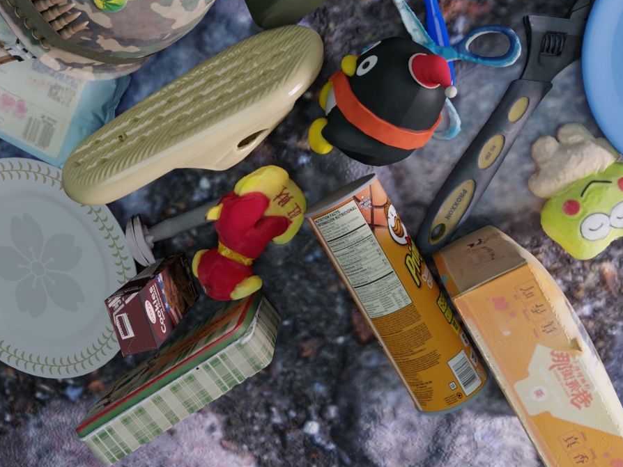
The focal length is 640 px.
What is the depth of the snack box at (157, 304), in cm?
59.5
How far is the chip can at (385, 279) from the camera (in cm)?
58.8
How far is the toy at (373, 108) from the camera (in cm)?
53.4
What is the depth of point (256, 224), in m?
0.557
